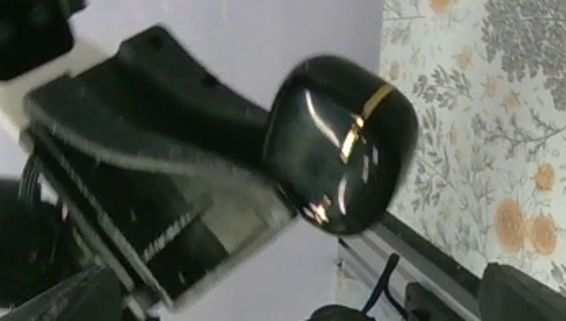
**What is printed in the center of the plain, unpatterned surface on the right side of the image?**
That surface is not plain; it has a floral pattern.

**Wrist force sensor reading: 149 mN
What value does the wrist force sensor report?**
149 mN

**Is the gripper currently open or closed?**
It is open.

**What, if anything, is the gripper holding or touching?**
The gripper does not appear to be holding or touching anything.

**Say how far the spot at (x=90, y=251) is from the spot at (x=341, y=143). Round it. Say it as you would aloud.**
sixteen centimetres

